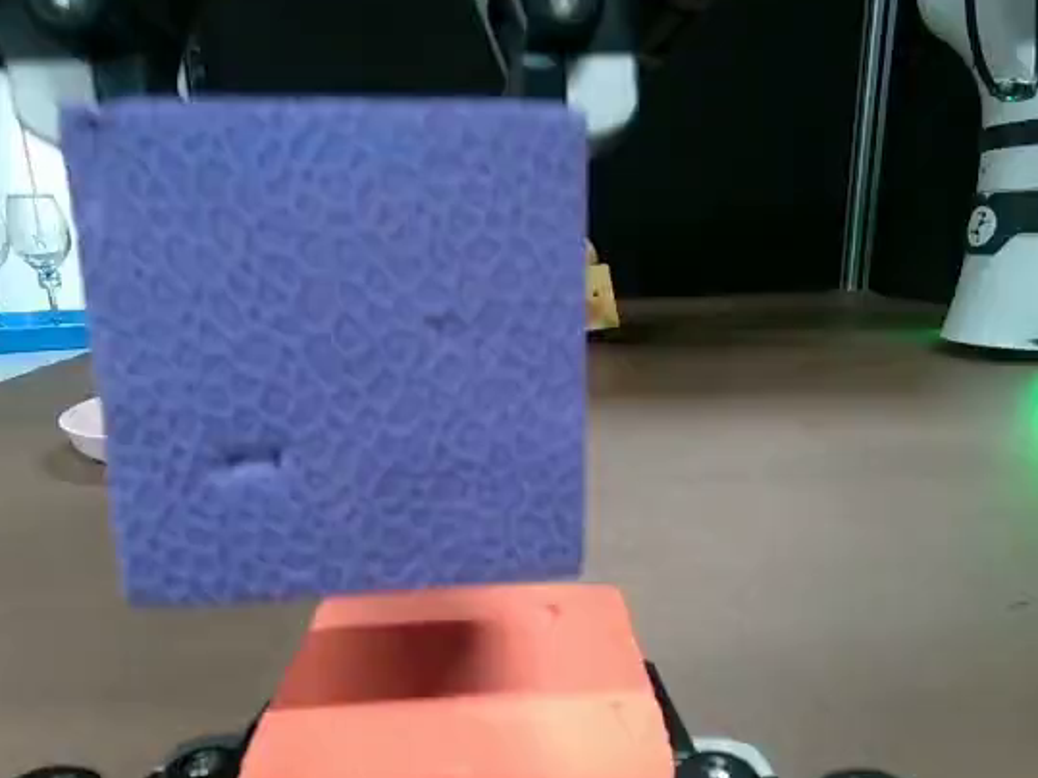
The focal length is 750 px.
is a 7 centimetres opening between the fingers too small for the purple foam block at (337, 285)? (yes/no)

no

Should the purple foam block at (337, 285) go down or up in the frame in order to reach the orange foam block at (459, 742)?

down

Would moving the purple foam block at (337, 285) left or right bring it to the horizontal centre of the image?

right

